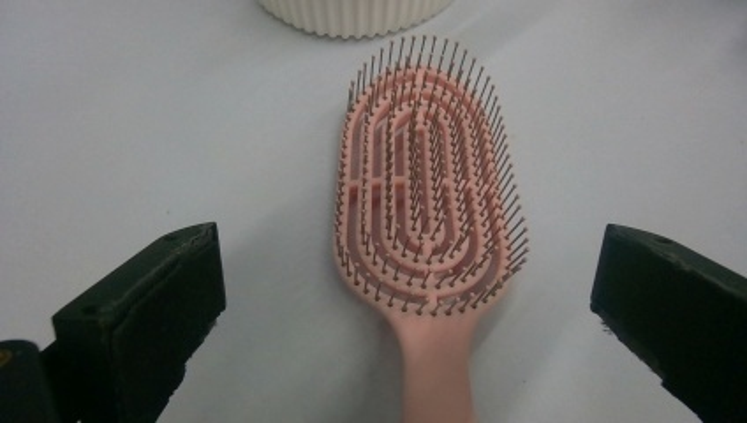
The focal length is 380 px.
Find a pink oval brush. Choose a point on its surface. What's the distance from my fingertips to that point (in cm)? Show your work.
Where the fingertips would meet: pixel (406, 237), depth ≈ 11.4 cm
Pink oval brush: pixel (428, 207), depth ≈ 15.6 cm
Forward = object depth - fingertip depth = 15.6 - 11.4 = 4.2 cm
Right of the fingertips ≈ 1.3 cm
Down from the fingertips ≈ -0.9 cm
Total distance = √(forward² + right² + down²) = √(4.2² + 1.3² + (-0.9)²) = 4.5 cm
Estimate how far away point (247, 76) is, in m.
0.204
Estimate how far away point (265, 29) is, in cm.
22.3
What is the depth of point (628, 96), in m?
0.207
